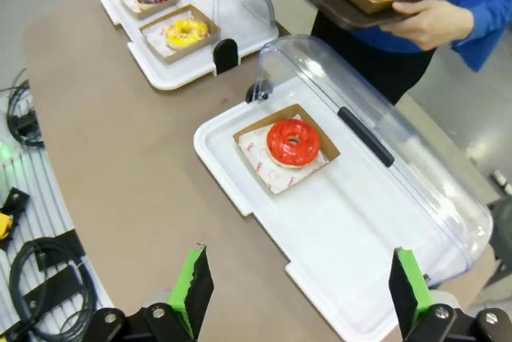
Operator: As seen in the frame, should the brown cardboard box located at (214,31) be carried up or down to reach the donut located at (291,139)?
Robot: down
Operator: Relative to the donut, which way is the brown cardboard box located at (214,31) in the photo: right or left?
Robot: left
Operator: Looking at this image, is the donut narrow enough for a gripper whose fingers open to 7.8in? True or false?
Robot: true
